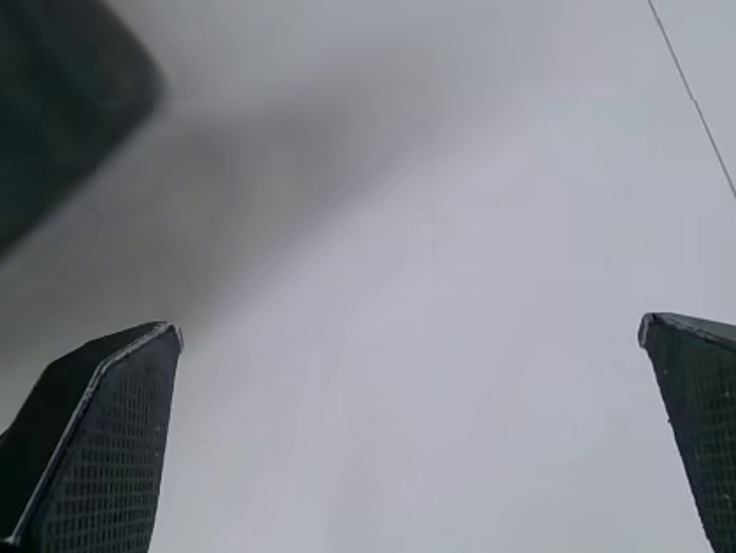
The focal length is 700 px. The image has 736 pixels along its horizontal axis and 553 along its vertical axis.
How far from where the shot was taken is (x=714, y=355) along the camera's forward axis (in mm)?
87

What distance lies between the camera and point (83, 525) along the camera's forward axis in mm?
64

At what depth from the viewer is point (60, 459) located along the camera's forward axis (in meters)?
0.06

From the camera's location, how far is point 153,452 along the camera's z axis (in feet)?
0.29

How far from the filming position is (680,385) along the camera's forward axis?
9.6cm

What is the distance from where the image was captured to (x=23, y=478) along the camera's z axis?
5.9cm

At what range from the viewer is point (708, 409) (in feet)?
0.29

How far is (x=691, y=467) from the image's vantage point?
94 mm

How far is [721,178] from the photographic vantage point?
0.34 metres
